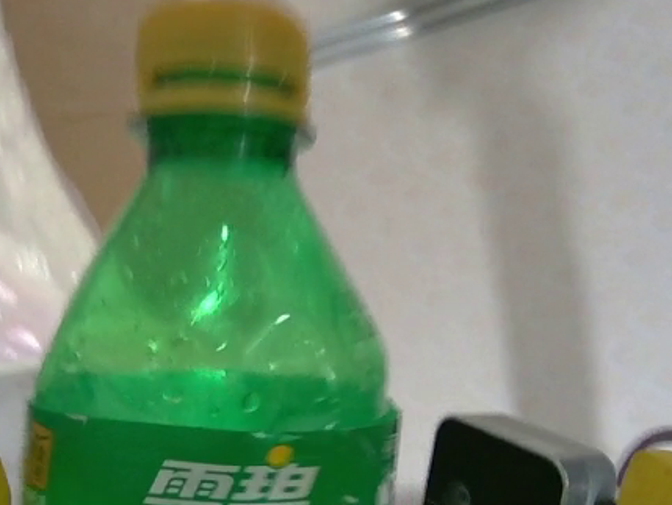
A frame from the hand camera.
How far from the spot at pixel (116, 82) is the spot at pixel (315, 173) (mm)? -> Estimated: 378 mm.
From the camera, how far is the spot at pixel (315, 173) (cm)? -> Roughly 79.5 cm from the viewpoint.
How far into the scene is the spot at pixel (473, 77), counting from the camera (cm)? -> Somewhere near 76.3 cm.
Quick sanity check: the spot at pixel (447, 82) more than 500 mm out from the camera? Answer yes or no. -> yes
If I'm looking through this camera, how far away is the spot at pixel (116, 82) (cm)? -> 44.1 cm.
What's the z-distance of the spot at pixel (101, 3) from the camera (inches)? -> The camera is 16.0 in from the spot at pixel (101, 3).
